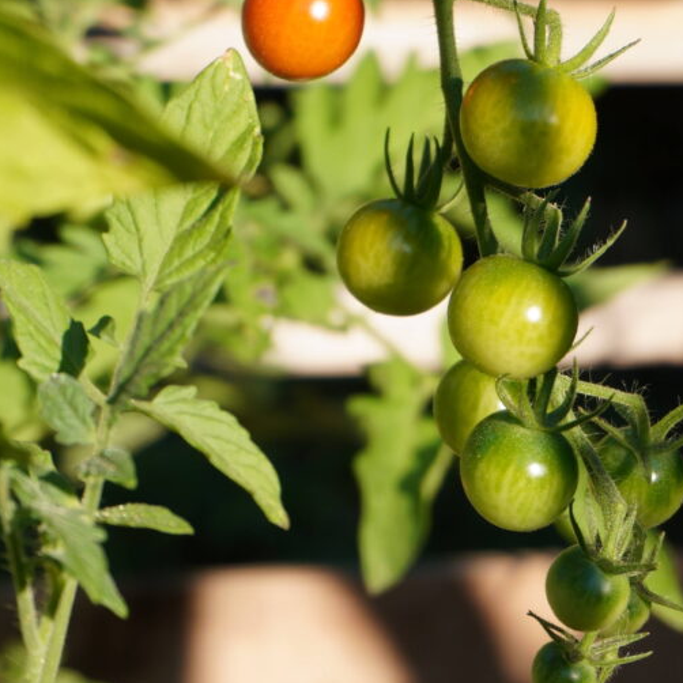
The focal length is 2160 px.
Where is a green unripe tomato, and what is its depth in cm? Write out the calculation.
Pixel: (528, 123)
Edge pixels: (463, 101), (592, 143)
Apparent size = √((592 − 463)² + (143 − 101)²) = 136 px
True size ≈ 2.2 cm
Depth = focal length × true size ÷ apparent size = 2160 × 2.2 ÷ 136 = 34.9 cm
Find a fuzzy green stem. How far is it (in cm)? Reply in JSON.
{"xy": [449, 64], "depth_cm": 36.0}
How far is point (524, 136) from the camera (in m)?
0.34
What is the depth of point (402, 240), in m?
0.37
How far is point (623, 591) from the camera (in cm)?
34.3
